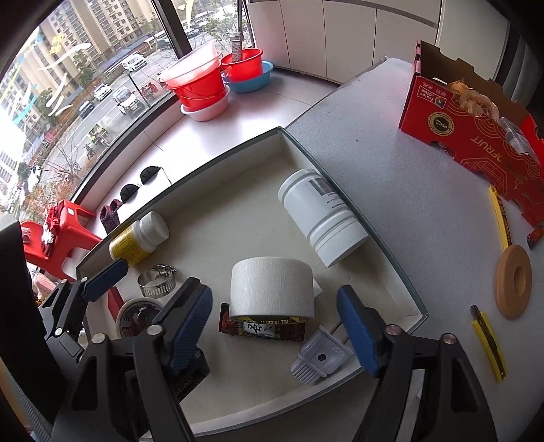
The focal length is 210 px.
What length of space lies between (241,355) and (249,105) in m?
1.296

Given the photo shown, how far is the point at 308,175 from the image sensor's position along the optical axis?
150 mm

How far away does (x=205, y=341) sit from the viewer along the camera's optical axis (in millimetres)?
153

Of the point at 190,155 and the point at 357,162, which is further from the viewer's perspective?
the point at 190,155

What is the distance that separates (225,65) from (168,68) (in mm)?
352

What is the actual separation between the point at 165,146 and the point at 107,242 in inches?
46.75

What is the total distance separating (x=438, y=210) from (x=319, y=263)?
142 mm

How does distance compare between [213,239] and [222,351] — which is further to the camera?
[213,239]

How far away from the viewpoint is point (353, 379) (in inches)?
5.09

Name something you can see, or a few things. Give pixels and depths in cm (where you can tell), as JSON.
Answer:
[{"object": "dark packet", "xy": [265, 328], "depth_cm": 14.1}, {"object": "wooden ring", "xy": [513, 282]}, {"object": "red carton", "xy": [476, 129]}, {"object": "white tape roll", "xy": [272, 285], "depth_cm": 11.2}, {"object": "grey tabletop", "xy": [390, 153], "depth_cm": 20.1}, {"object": "yellow knife", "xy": [490, 340]}]

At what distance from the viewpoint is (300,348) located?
14.2 centimetres

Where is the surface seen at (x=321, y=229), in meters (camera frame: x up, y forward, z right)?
(0.002, 0.137, 0.031)

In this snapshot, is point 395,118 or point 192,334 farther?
point 395,118

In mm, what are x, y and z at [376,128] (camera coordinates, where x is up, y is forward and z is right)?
(130, 217, 128)

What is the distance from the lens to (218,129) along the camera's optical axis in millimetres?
1055

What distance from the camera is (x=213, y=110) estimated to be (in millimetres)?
1051

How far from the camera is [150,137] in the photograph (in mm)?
1105

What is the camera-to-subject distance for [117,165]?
1.022m
